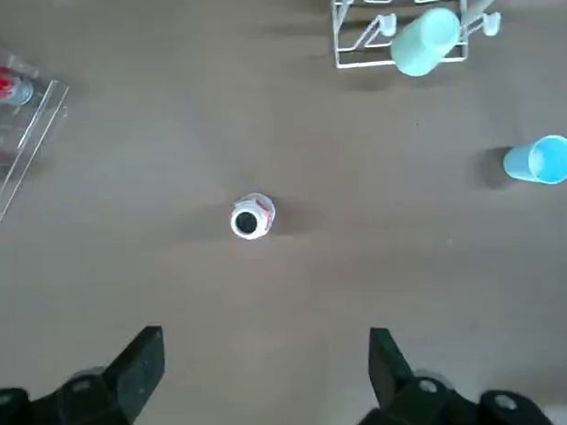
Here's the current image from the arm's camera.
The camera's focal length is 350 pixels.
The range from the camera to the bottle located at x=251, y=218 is 45.6 cm.
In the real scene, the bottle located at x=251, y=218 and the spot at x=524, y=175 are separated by 47.3 cm, point to point.
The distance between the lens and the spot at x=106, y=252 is 63.5 cm.
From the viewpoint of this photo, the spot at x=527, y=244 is 65.2 cm away.
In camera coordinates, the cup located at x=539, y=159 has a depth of 62.1 cm.
